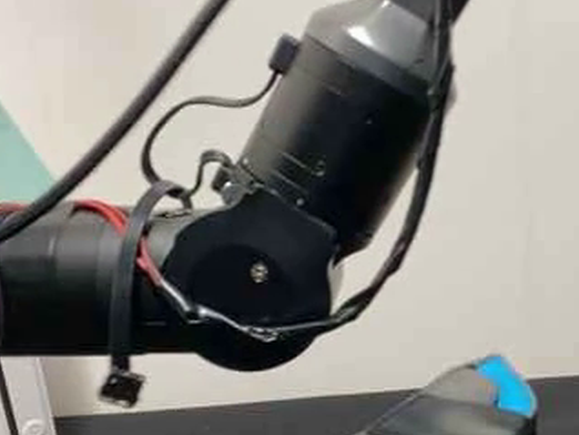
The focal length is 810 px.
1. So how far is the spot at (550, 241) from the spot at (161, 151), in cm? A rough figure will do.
34 cm
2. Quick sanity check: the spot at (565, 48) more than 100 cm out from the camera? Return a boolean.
false
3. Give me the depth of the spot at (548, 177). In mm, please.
684 mm
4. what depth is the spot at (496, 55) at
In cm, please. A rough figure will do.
67 cm
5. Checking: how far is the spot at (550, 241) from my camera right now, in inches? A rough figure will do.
27 in
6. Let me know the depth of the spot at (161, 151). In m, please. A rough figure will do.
0.71 m
